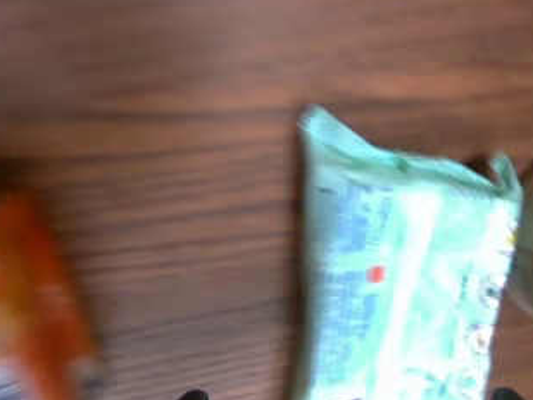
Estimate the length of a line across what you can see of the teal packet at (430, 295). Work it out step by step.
True size ~ 6.6 cm
Opposite edges: (306, 289), (499, 299)
Apparent size = sqrt((499 - 306)**2 + (299 - 289)**2) = 193 px
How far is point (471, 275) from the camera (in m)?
0.19
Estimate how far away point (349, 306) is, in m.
0.18
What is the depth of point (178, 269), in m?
0.18
